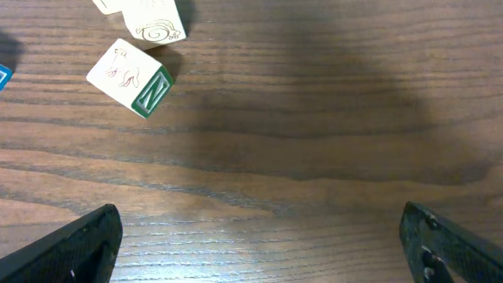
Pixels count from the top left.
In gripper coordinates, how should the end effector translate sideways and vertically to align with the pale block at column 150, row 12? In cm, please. You'd move 6.2 cm to the left and 6.3 cm up.
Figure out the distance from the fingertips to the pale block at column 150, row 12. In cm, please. It's 13.6 cm.
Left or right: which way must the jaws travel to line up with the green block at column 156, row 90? Left, I think.
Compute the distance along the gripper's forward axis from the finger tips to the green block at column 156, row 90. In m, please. That'd be 0.089 m.
